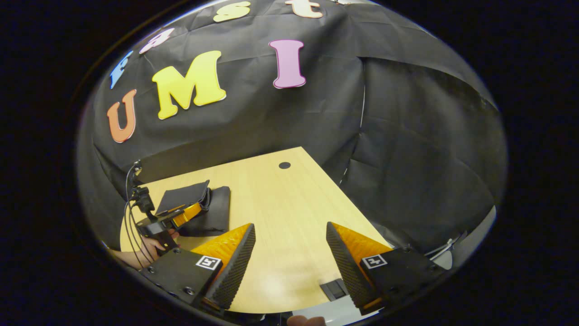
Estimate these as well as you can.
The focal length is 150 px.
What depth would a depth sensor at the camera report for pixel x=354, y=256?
7.7 cm

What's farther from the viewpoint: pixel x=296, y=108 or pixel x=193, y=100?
pixel x=296, y=108

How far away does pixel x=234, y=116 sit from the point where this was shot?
58.2 cm

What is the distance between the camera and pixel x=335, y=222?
37.6 cm

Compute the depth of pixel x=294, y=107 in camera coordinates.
67.1 cm

